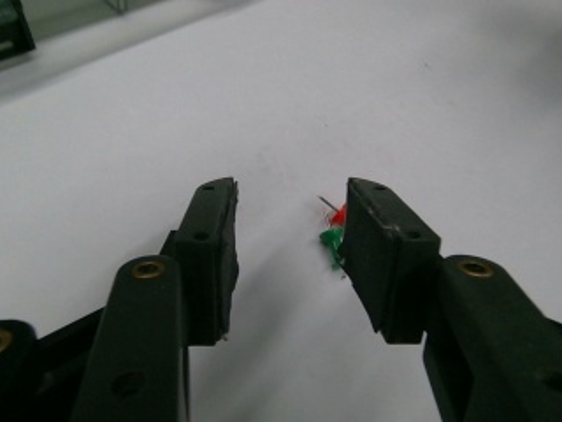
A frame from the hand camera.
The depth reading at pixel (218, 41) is 18.5 centimetres.
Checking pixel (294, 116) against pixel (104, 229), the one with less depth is pixel (104, 229).
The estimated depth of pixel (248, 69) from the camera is 18.0 centimetres.
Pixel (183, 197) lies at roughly 13.7 centimetres from the camera.
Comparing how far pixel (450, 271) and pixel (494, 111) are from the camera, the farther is pixel (494, 111).
